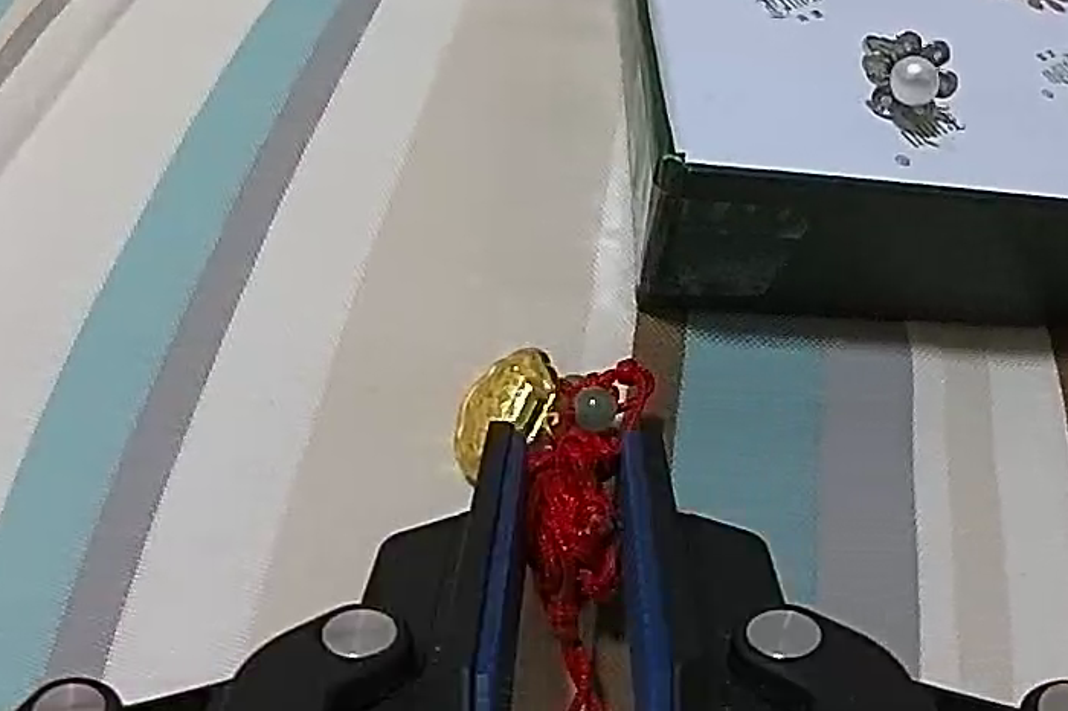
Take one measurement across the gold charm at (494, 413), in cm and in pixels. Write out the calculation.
Real size ~ 1.8 cm
Opposite edges: (453, 442), (555, 372)
Apparent size = sqrt((555 - 453)**2 + (442 - 372)**2) = 124 px
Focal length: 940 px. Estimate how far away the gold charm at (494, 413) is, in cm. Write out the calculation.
Depth = focal length * real size / apparent size = 940 * 1.8 / 124 = 13.6 cm
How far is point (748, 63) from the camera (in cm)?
20.6
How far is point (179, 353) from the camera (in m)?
0.143
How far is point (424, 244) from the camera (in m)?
0.164
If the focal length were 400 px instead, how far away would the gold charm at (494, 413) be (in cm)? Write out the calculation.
Depth = focal length * real size / apparent size = 400 * 1.8 / 124 = 5.8 cm
